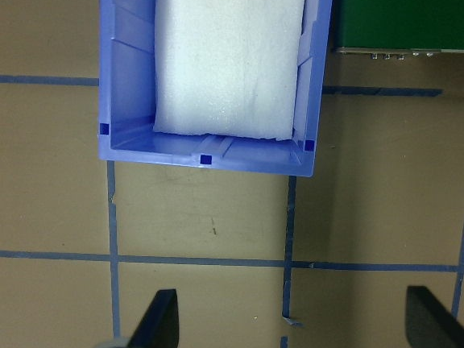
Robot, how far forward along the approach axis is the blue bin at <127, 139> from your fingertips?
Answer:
0.229m from the fingertips.
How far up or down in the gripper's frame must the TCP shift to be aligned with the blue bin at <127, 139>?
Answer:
Go 0.056m up.
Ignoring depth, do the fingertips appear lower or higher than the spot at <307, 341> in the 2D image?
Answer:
In the 2D image, the fingertips appear higher than the spot at <307, 341>.
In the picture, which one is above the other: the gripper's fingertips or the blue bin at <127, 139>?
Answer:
In the picture, the blue bin at <127, 139> is above the gripper's fingertips.
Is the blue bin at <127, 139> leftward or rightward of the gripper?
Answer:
The blue bin at <127, 139>? left.
